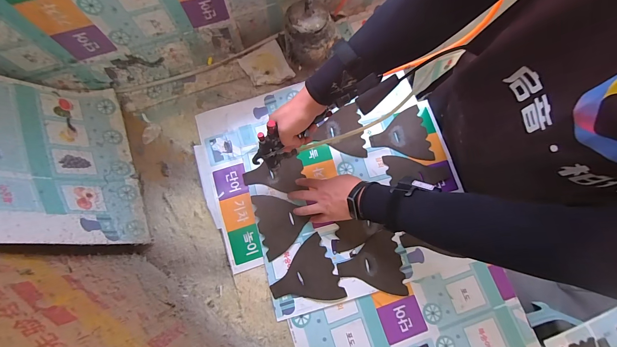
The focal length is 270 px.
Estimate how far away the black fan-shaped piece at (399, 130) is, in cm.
63.3
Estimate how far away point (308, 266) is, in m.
0.552
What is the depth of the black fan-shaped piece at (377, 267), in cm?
56.4
